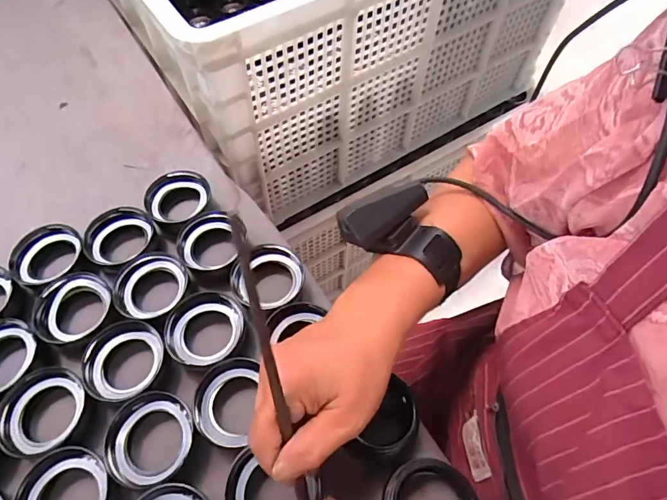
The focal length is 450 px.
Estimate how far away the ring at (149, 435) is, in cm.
35.1
